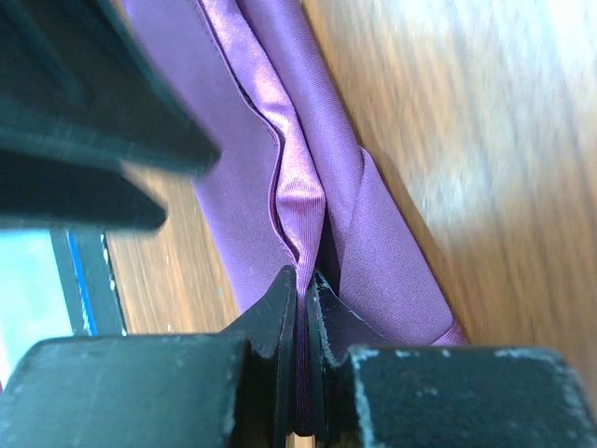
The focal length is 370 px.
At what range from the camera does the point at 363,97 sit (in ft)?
0.42

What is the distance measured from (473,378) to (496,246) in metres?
0.09

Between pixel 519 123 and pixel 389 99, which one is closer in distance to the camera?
pixel 519 123

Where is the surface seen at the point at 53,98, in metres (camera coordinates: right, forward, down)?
(-0.056, 0.080, -0.029)

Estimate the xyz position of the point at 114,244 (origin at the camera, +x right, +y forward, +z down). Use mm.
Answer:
(-148, 282, 11)

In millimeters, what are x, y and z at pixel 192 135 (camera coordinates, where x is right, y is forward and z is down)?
(-32, 104, -27)

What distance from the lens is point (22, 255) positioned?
43.3 cm

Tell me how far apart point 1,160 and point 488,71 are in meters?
0.14

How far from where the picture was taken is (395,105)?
0.12 meters

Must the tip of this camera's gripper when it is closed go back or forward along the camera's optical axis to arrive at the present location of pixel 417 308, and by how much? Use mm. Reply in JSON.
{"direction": "back", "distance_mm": 29}

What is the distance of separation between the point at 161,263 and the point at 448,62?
20.3 cm

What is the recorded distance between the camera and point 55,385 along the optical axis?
0.103 ft

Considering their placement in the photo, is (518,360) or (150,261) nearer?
(518,360)

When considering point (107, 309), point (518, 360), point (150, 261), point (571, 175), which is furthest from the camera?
point (107, 309)

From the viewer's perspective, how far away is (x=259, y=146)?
0.510ft

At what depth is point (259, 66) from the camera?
0.469 ft

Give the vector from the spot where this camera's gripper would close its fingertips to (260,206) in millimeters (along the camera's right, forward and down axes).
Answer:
(-18, 9, -28)

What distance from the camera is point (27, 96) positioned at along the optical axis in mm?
76

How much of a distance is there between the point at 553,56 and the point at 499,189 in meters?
0.04

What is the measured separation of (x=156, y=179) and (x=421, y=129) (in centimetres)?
17.0

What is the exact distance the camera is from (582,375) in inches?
3.95

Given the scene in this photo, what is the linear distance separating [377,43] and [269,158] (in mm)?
59

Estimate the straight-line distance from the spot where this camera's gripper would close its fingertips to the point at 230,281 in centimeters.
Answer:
4.3

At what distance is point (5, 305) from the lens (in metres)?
0.53

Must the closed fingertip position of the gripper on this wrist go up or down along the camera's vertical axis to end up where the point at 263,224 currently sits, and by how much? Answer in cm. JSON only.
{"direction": "up", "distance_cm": 2.0}

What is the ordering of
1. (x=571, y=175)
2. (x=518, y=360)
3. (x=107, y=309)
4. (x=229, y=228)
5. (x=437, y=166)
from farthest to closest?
(x=107, y=309)
(x=229, y=228)
(x=437, y=166)
(x=571, y=175)
(x=518, y=360)

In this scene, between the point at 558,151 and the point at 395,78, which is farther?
the point at 395,78
